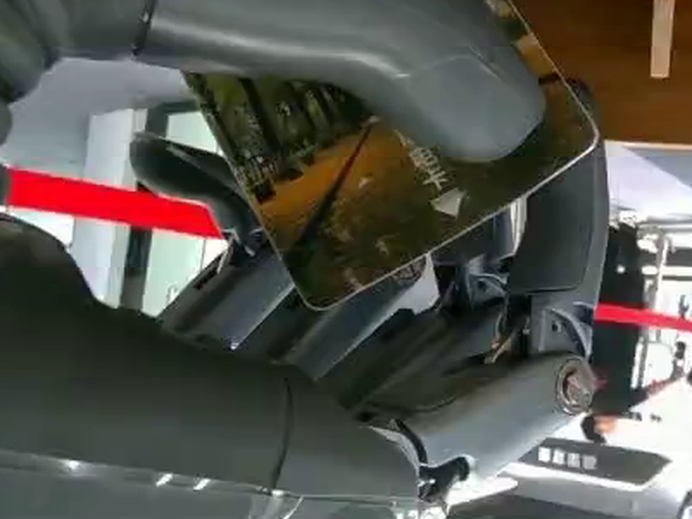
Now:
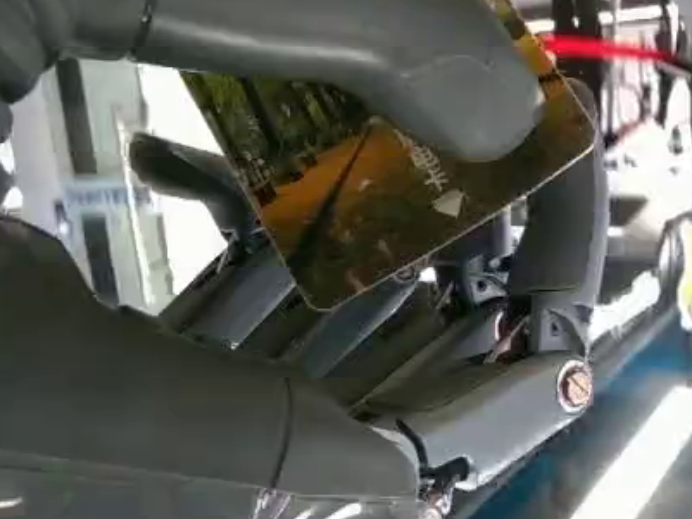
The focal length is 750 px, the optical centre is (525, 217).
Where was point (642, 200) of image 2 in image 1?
[664, 460]
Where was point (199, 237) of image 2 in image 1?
hidden
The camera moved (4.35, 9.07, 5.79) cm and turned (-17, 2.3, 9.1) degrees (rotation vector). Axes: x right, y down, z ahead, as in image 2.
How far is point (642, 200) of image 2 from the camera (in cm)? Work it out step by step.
In image 1: (664, 460)
Lens distortion: small
Corrected for the turn = (664, 460) rotated by (17, -2.3, -9.1) degrees = (645, 208)
Parallax in y = 208 - 200 = 8 px, too small to triangulate
Depth by eye: about 746.0 cm
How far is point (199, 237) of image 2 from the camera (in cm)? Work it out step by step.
In image 1: hidden, so can't triangulate
Depth by eye: about 315.9 cm
